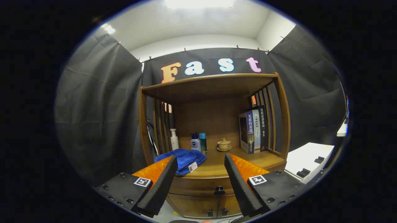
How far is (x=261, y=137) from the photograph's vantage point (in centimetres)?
46.7

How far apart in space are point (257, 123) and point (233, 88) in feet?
0.82

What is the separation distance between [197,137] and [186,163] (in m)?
0.30

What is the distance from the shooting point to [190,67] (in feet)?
3.36

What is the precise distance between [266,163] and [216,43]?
1490 mm

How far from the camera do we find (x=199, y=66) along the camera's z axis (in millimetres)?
1005

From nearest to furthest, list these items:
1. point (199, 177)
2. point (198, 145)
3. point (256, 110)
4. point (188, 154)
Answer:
point (199, 177) < point (188, 154) < point (256, 110) < point (198, 145)

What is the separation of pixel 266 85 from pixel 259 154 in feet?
1.39

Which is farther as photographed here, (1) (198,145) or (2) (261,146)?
(1) (198,145)

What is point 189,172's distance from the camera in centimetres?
35.0

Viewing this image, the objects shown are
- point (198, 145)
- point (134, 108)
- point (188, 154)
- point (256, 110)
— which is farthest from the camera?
point (134, 108)

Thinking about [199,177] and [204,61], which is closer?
[199,177]

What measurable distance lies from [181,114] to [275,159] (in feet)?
2.22

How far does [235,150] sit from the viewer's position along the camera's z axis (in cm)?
59.8

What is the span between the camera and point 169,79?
43.10 inches

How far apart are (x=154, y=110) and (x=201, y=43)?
122.1 centimetres

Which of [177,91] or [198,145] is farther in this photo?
[198,145]

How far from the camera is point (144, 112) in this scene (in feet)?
1.31

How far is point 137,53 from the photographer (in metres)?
1.15

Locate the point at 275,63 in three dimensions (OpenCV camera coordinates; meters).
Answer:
(0.966, -0.787, 0.870)

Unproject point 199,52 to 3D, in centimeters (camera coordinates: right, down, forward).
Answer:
(-1.5, -88.0, 102.3)

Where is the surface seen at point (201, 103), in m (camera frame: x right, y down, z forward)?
(0.005, -0.095, 0.734)

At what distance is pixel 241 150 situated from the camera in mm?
568
